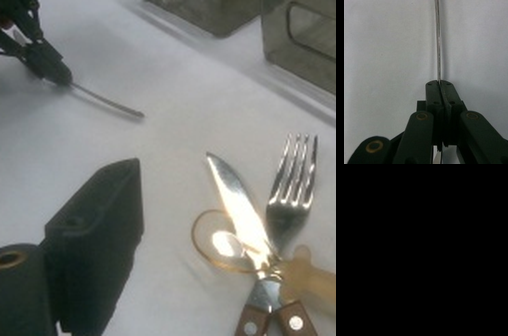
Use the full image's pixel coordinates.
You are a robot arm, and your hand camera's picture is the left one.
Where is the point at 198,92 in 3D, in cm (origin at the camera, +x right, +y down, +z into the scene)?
(2.6, -6.2, 29.2)

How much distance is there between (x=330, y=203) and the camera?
0.650 feet

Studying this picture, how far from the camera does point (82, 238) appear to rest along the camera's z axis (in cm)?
6.8

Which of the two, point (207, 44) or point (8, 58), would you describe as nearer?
point (207, 44)

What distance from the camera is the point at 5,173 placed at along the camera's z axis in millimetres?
287

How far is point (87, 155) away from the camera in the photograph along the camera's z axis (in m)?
0.277

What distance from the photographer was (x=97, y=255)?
0.072m

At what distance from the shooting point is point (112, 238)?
3.12 inches

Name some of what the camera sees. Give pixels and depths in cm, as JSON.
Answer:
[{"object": "knife", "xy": [246, 215], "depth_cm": 20.4}, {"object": "amber spoon", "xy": [318, 280], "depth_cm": 15.9}, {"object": "fork", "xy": [293, 183], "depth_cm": 21.2}]

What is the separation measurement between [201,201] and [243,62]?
14.3 cm

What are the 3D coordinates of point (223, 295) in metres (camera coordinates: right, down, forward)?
(0.029, 0.065, 0.183)

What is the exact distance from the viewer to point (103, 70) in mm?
345

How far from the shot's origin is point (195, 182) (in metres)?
0.234

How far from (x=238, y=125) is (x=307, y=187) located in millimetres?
71

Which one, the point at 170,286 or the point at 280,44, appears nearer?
the point at 170,286

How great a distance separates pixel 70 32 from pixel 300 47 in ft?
0.860

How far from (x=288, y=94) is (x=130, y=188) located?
0.687 feet

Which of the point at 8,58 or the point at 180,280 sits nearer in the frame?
the point at 180,280
